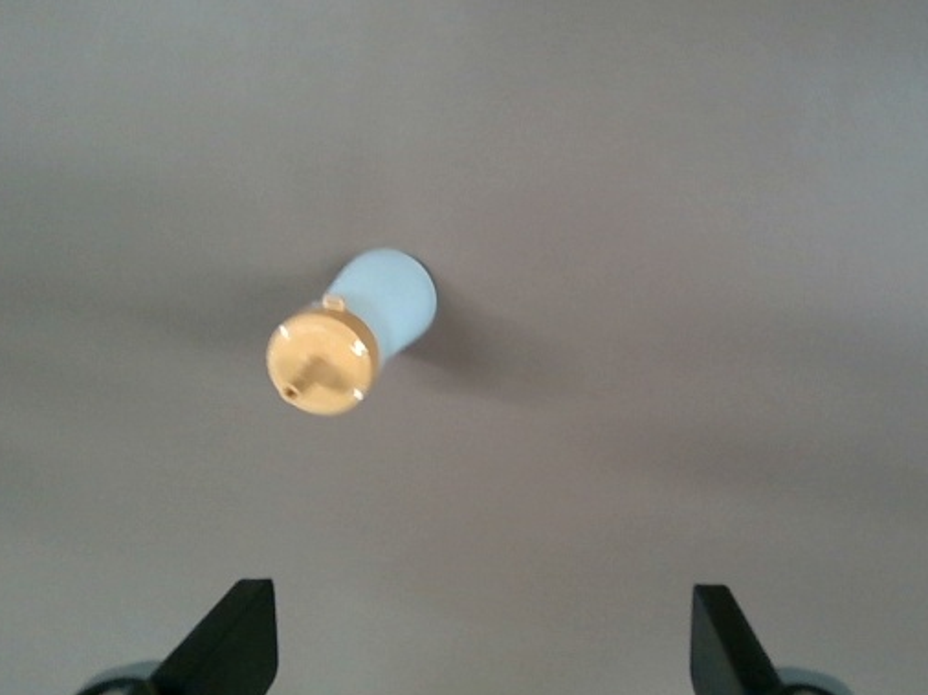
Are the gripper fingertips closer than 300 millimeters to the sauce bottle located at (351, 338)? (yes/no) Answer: Yes.
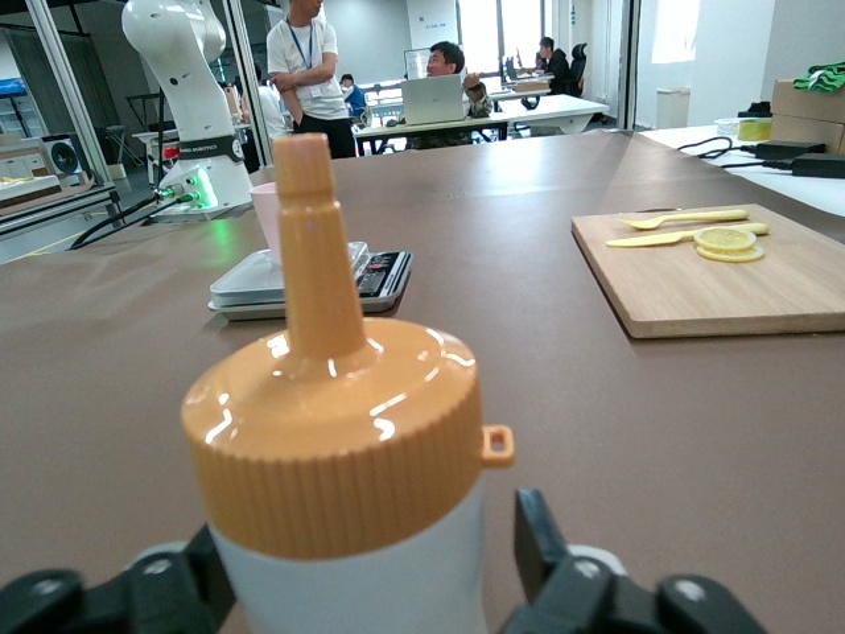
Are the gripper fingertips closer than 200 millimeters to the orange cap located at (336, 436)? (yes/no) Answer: Yes.
